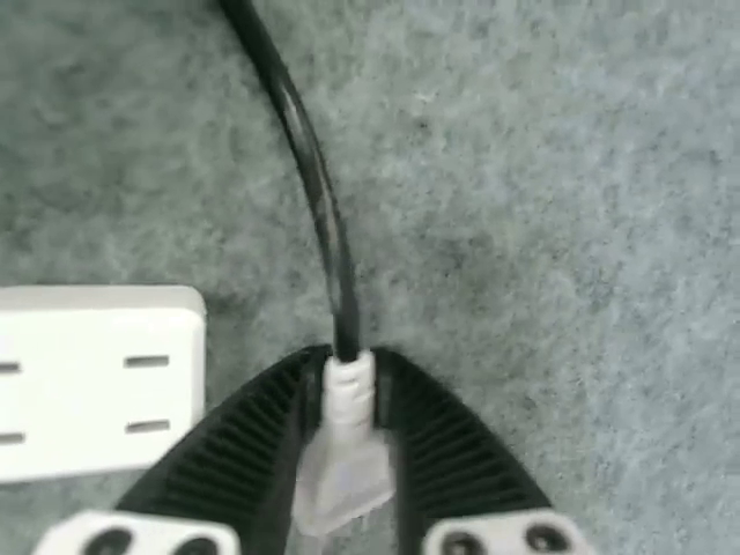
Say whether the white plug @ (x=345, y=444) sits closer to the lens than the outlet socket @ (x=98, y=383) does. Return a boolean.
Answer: False
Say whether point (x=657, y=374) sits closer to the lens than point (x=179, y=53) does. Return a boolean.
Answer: False
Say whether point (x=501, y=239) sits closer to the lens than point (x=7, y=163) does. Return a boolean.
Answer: False
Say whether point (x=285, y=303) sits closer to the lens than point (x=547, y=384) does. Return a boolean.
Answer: True
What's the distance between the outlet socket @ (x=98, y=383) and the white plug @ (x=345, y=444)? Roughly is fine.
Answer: 5 centimetres.
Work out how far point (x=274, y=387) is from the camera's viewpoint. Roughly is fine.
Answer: 11 centimetres.
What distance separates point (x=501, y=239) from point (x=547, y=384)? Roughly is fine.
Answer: 4 centimetres.
